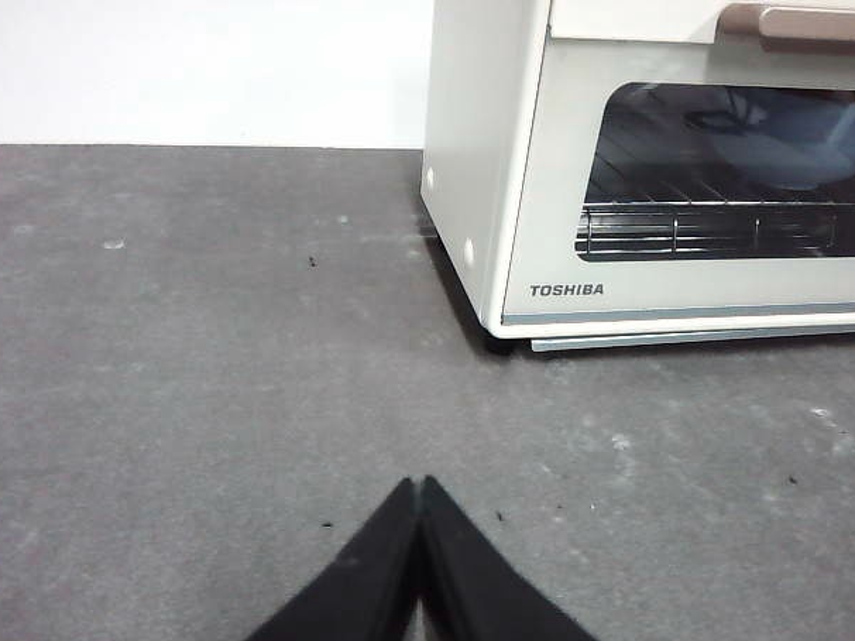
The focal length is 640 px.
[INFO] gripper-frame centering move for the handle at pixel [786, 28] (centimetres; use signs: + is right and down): (14, -10)
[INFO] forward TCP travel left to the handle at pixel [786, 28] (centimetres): 18
